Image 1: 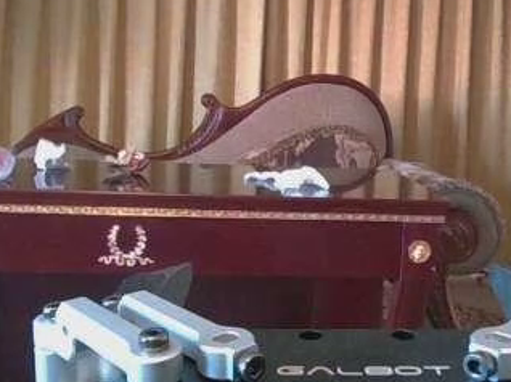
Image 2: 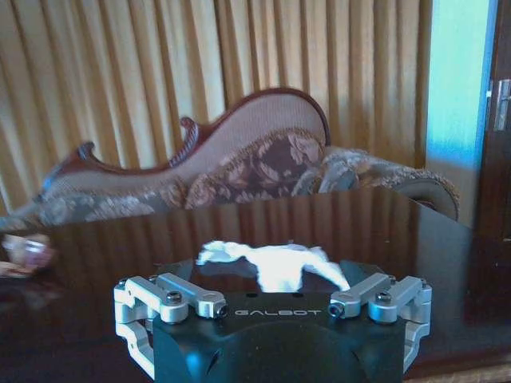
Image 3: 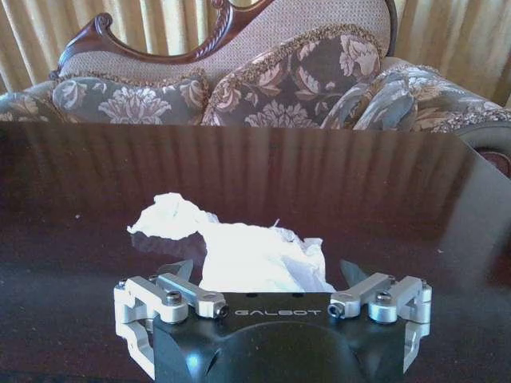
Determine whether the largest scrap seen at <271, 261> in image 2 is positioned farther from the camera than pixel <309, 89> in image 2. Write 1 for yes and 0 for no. 0
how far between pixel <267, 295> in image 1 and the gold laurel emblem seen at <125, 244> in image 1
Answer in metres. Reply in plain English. Going straight from pixel <267, 295> in image 1 to the gold laurel emblem seen at <125, 244> in image 1 covers 0.53 m.
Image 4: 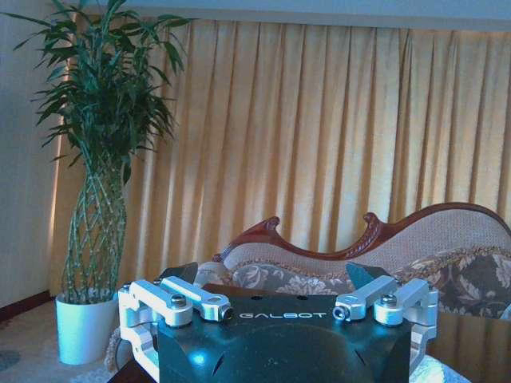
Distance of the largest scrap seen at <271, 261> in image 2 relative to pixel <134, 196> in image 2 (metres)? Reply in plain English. distance from pixel <134, 196> in image 2 to the largest scrap seen at <271, 261> in image 2 is roughly 1.36 m
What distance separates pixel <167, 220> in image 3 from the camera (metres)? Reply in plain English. The scene depth at pixel <167, 220> in image 3 is 0.28 m.
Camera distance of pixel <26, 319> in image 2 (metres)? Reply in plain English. Pixel <26, 319> in image 2 appears at a camera distance of 0.34 m.
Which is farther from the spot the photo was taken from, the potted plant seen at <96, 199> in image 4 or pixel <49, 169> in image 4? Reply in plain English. Depth comparison of the potted plant seen at <96, 199> in image 4 and pixel <49, 169> in image 4: the farther is pixel <49, 169> in image 4.
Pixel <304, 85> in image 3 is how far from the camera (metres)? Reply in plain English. The camera is separated from pixel <304, 85> in image 3 by 1.28 m.
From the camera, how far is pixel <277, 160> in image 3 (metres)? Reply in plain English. Measured from the camera, pixel <277, 160> in image 3 is 0.39 m away.
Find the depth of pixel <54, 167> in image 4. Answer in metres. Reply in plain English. The z-distance from the camera to pixel <54, 167> in image 4 is 2.51 m.
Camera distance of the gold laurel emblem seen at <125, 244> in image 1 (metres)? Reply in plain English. Measured from the camera, the gold laurel emblem seen at <125, 244> in image 1 is 1.17 m away.
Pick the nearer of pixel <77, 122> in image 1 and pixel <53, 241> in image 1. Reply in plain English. Between pixel <77, 122> in image 1 and pixel <53, 241> in image 1, the one closer to the camera is pixel <53, 241> in image 1.
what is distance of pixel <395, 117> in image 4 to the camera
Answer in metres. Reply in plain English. The camera sees pixel <395, 117> in image 4 at a depth of 2.30 m.
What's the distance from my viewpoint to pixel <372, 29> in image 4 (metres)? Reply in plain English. In camera coordinates, pixel <372, 29> in image 4 has a depth of 2.36 m.
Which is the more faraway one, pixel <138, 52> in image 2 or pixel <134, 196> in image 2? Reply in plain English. Between pixel <138, 52> in image 2 and pixel <134, 196> in image 2, the one lying at greater depth is pixel <138, 52> in image 2.
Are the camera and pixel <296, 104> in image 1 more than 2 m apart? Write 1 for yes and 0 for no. 1
